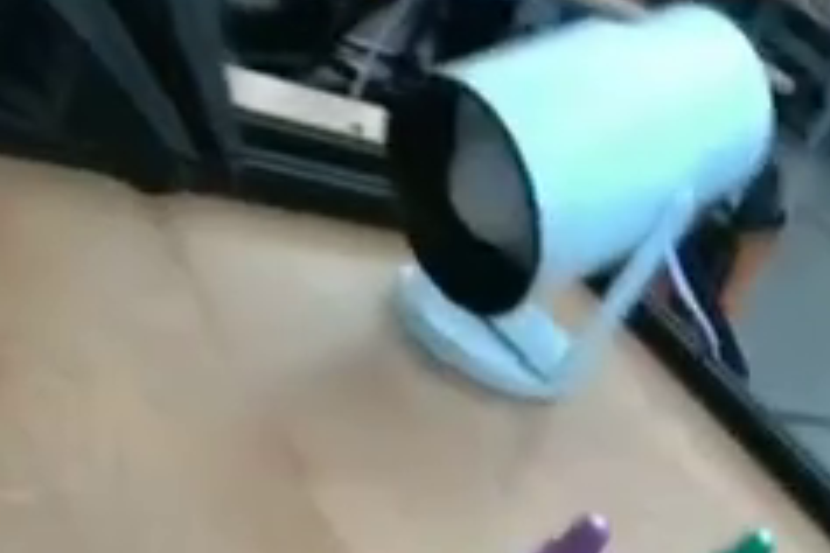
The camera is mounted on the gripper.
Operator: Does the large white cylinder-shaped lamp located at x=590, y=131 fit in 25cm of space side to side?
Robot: yes
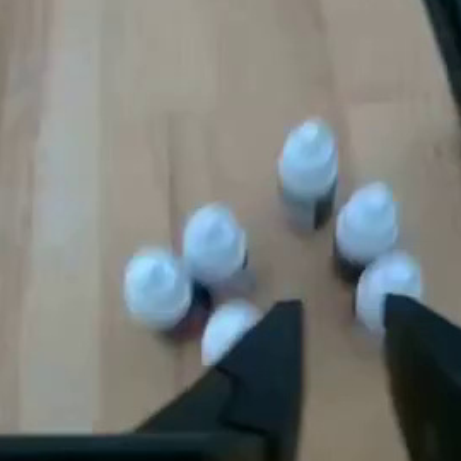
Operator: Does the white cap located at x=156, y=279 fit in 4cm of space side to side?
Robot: yes
